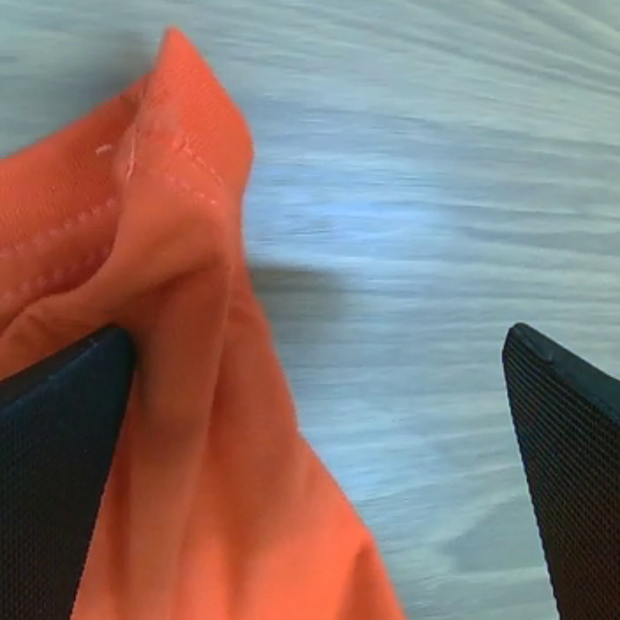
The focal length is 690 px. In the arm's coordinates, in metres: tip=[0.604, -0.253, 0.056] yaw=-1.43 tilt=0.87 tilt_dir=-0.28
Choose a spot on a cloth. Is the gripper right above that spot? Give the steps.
Cloth: pixel (229, 555)
Spot straight below the gripper: (270, 316)
Gap right in the picture ≈ -0.014 m
Gap up in the picture ≈ -0.057 m
Picture right, in the arm's axes = (cos(yaw), sin(yaw)) = (cos(-1.43), sin(-1.43)) = (0.140, -0.990)
Picture up, in the arm's axes = (-sin(yaw), cos(yaw)) = (0.990, 0.140)
Move = gap right * picture right + gap up * picture up = -0.014 * (0.140, -0.990) + (-0.057) * (0.990, 0.140) = (-0.058, 0.006) m
Target = tip + move = (0.604, -0.253) + (-0.058, 0.006) = (0.546, -0.247) m
Distance to move = sqrt((-0.058)^2 + 0.006^2) = 0.058 m
Lined up (within 0.02 m)? 0.058 >= 0.02, so no
